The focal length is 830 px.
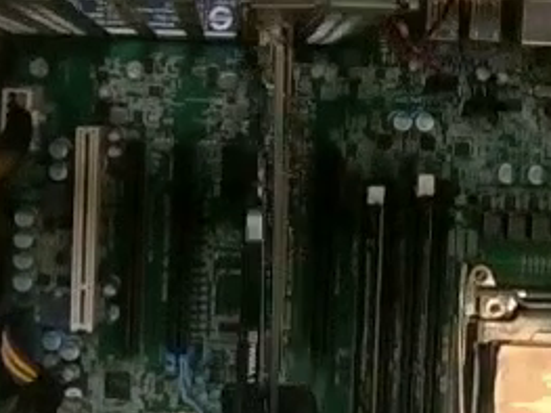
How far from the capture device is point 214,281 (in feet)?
1.179

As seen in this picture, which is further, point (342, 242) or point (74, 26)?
point (342, 242)

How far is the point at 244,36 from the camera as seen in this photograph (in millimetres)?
327

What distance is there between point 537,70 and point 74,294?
21.8 centimetres

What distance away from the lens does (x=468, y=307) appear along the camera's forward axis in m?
0.365

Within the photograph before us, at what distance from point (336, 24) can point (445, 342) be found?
0.157 meters

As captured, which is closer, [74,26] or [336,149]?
[74,26]

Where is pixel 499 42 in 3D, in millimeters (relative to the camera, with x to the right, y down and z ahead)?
(93, -68, 348)

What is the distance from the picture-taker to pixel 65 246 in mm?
352

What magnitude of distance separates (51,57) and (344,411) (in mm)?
199

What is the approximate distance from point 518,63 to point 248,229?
5.33 inches

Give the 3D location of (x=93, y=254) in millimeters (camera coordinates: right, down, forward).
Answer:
(-76, 20, 340)

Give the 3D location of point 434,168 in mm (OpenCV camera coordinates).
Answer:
(67, -17, 360)

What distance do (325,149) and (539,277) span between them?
10.7cm

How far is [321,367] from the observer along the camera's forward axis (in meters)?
0.365

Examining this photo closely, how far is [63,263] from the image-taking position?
353 millimetres

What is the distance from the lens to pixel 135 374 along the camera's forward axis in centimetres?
36.1

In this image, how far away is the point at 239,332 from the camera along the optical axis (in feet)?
1.186

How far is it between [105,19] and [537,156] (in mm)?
192

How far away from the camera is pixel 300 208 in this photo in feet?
1.173
